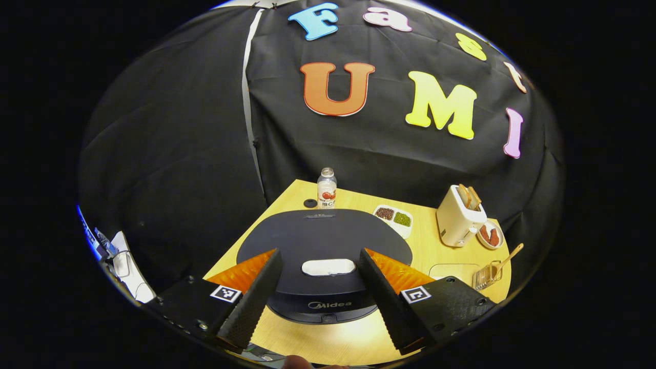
Question: what depth is the spot at pixel (239, 146) at
[inches]
Answer: 28.3 inches

Question: For this image, is the camera closer to the spot at pixel (210, 93) or not, when compared with the spot at pixel (240, 76)?
Answer: yes

Question: What is the direct line distance between the spot at pixel (240, 76) and the spot at pixel (239, 146), in inches?
Answer: 16.4 inches

Question: Estimate the distance that separates the spot at pixel (427, 151) and the spot at pixel (284, 184). [inches]
Answer: 31.0 inches

Question: Using depth, how far is the spot at pixel (210, 93) from the spot at pixel (455, 155), in inches?
Answer: 44.3 inches

Question: Looking at this photo, would you say the spot at pixel (284, 184) is nearer to the camera than the spot at pixel (427, 151)?
Answer: no

